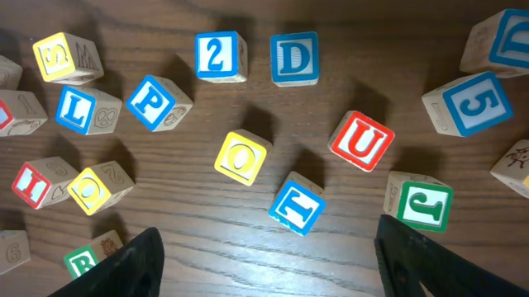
Query: Numbering them 1 and 2 from the left in this photo, which gets number 1, the red-framed cube at pixel (360, 139) or the yellow-faced cube at pixel (245, 148)?
Result: the yellow-faced cube
Query: Should I tell a person facing the camera to turn to their right from the yellow-faced cube at pixel (245, 148) to find the red-framed cube at pixel (360, 139)?
Result: no
